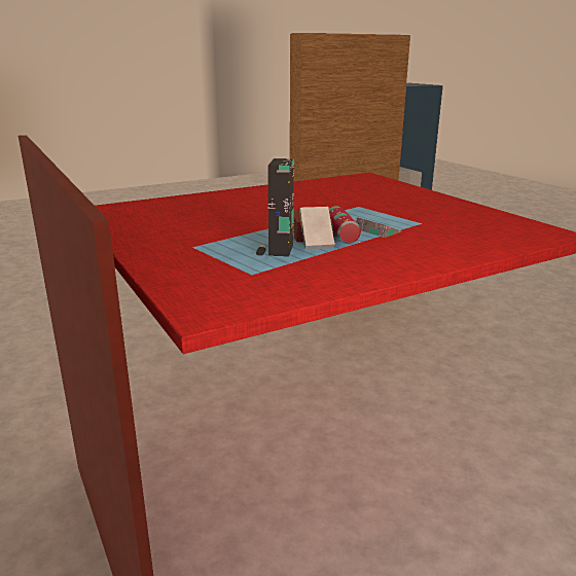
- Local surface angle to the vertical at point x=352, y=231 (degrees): 0
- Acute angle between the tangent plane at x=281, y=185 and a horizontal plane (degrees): 90
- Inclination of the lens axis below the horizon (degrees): 23
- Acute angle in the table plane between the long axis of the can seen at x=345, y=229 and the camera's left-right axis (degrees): 81
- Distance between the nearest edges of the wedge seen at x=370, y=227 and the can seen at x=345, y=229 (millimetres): 19
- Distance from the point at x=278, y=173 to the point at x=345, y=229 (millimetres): 215
